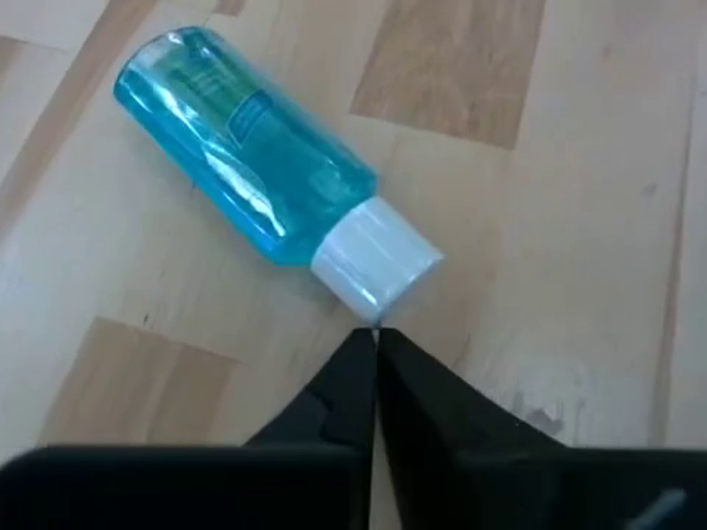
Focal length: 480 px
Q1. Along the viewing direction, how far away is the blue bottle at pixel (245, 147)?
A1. 10.4 centimeters.

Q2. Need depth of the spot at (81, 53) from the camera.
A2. 14.2 centimeters.

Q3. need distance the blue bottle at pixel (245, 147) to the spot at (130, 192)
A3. 4.3 centimeters.

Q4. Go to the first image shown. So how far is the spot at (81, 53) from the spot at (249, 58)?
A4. 5.3 centimeters.

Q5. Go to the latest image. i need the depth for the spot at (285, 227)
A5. 10.0 centimeters.

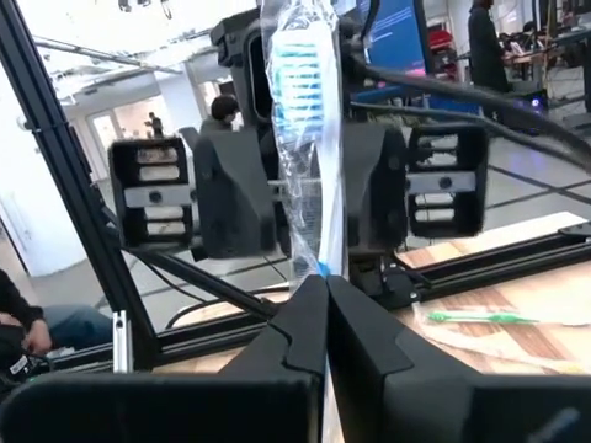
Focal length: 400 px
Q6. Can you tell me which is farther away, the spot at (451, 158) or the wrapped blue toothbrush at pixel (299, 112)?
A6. The spot at (451, 158).

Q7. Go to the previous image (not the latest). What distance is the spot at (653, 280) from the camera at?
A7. 11.6 centimeters.

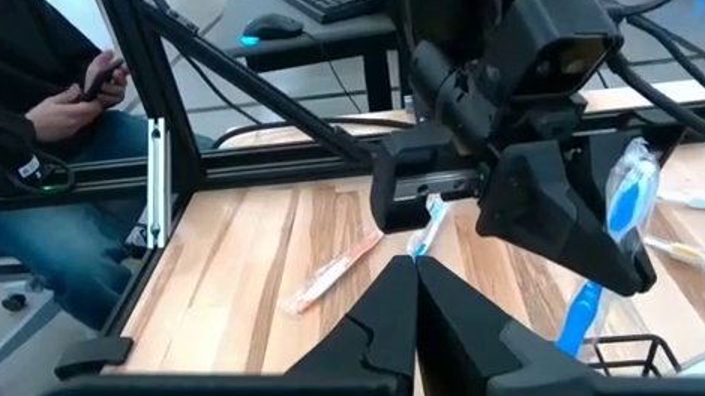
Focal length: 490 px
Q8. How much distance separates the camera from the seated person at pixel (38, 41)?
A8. 112.4 centimeters.

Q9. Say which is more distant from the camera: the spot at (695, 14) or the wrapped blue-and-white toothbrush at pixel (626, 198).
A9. The spot at (695, 14).

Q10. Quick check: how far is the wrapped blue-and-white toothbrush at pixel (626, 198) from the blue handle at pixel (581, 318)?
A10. 6.6 centimeters.

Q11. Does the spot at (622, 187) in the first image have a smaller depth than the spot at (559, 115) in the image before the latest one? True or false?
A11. True.

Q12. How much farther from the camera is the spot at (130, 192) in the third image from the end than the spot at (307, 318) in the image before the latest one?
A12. 4.9 centimeters.

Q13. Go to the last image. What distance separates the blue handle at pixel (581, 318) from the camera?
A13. 22.7 centimeters.

